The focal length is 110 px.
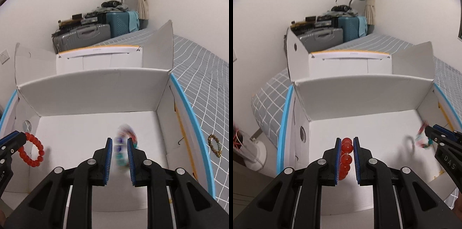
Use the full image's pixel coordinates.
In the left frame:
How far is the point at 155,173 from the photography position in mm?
60

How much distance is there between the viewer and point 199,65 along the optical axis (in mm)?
492

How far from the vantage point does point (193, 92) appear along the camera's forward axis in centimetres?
32.6

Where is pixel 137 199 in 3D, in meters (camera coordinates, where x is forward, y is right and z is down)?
(0.151, 0.040, 0.156)

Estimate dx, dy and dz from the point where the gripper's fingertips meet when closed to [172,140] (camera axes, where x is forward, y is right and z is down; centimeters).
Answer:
(4.5, 9.6, 1.0)

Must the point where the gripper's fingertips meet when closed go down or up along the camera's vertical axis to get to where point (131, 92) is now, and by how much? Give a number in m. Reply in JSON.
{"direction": "up", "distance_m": 0.081}

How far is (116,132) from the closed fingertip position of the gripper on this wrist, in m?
0.11

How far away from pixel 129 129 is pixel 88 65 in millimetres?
290

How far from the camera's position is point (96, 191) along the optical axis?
16.4 centimetres

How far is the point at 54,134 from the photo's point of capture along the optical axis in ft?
0.78

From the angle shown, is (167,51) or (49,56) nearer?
(167,51)

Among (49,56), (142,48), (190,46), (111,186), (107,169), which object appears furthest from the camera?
(190,46)

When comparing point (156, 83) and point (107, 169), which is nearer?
point (107, 169)

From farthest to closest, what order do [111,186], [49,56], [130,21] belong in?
1. [130,21]
2. [49,56]
3. [111,186]

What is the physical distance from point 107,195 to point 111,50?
1.426 feet

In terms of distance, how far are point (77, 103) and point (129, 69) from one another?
0.14m

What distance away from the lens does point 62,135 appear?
23.5cm

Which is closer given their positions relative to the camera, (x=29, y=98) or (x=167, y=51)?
(x=167, y=51)

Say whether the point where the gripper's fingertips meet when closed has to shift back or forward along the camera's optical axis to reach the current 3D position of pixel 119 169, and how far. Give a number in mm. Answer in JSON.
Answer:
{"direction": "forward", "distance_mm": 60}

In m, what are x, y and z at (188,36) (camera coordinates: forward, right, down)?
(0.658, 0.706, -0.775)

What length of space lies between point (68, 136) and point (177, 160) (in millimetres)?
233

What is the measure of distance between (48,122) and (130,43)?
0.70m

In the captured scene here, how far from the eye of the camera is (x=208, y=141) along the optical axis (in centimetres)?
20.0

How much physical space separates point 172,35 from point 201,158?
8.26 inches

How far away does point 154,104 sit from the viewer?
24.0 cm

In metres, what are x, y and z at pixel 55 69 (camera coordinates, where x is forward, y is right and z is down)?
(0.369, -0.242, -0.183)

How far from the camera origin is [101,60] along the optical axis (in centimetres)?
36.8
